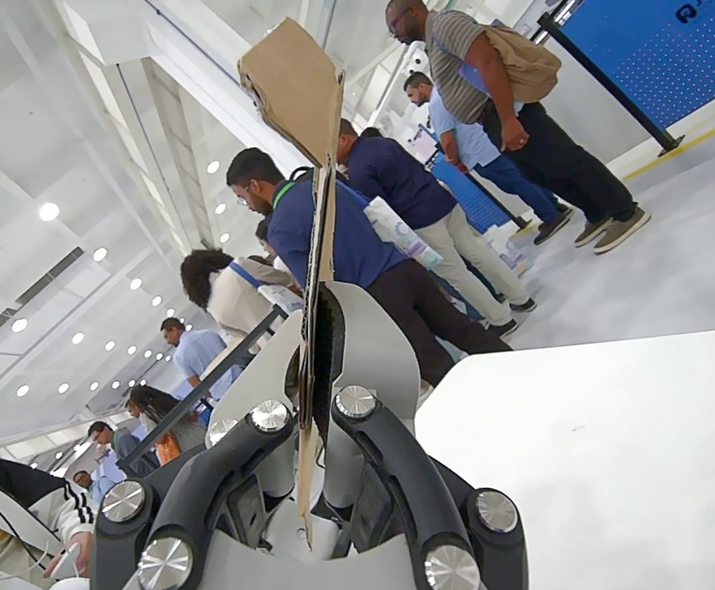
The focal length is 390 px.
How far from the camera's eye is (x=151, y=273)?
5673 millimetres

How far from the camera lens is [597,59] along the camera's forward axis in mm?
2576

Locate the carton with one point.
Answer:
(301, 88)

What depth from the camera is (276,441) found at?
8.0cm

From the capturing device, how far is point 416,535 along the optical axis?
0.064 meters

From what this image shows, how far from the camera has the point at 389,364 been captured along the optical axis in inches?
3.93

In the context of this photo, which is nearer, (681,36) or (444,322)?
(444,322)

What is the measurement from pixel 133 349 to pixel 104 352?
39.1 centimetres

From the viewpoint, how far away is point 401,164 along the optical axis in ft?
6.980

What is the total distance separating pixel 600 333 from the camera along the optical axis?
180.8cm

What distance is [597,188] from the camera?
7.523 feet

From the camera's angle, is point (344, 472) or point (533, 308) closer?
point (344, 472)

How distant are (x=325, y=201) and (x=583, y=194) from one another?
263.7cm

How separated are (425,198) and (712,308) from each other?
1.319m

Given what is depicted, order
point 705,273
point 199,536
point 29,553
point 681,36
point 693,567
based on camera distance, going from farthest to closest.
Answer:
point 681,36, point 705,273, point 29,553, point 693,567, point 199,536

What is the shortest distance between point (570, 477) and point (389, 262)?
4.064ft

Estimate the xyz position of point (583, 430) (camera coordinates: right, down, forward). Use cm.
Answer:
(24.1, 14.7, 42.5)

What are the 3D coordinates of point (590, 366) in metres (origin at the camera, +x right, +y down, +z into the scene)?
(0.287, 0.090, 0.495)
